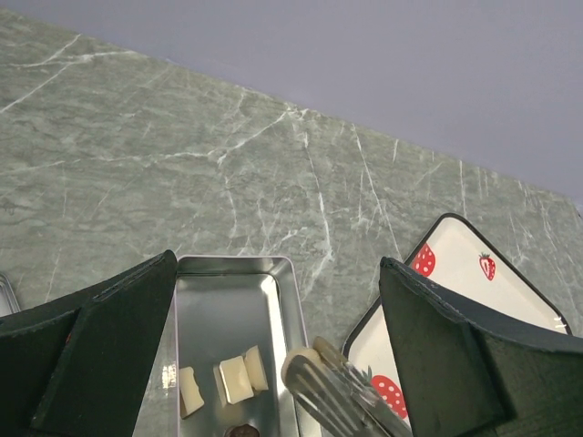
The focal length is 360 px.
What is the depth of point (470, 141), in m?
0.650
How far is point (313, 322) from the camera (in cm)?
39.1
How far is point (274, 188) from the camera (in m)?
0.465
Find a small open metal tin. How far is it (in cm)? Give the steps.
Pixel: (219, 309)
Edges: (176, 348), (306, 344)
Apparent size = sqrt((306 - 176)^2 + (348 - 344)^2) = 130 px
True size: about 11.9 cm
Distance from the camera = focal length * true size / apparent size = 360 * 11.9 / 130 = 33.0 cm
